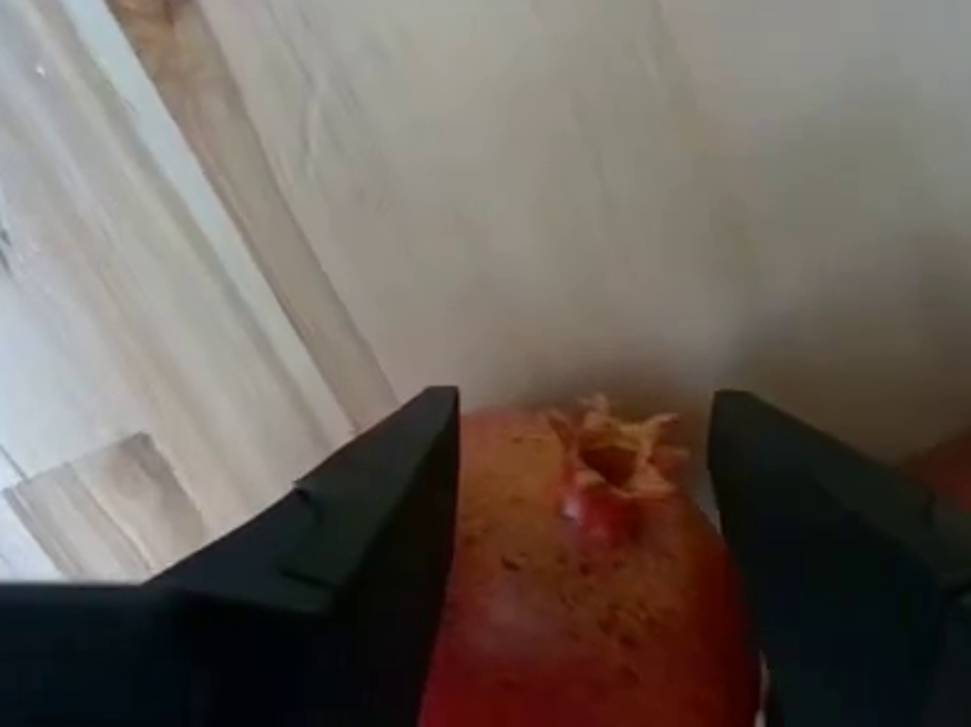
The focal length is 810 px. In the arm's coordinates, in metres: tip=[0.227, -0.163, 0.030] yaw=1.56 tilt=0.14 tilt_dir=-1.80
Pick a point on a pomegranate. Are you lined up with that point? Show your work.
Pomegranate: pixel (581, 578)
Where the gripper would land: (613, 302)
Error right in the image: about -0.002 m
Error up in the image: about -0.016 m
Image right, in the arm's axes = (cos(yaw), sin(yaw)) = (cos(1.56), sin(1.56)) = (0.011, 1.000)
Image up, in the arm's axes = (-sin(yaw), cos(yaw)) = (-1.000, 0.011)
Move = error right * image right + error up * image up = -0.002 * (0.011, 1.000) + (-0.016) * (-1.000, 0.011) = (0.016, -0.002) m
New position = tip + move = (0.227, -0.163) + (0.016, -0.002) = (0.243, -0.165) m
Length of the move = sqrt(0.016^2 + (-0.002)^2) = 0.016 m
Lined up (within 0.02 m)? 0.016 < 0.02, so yes
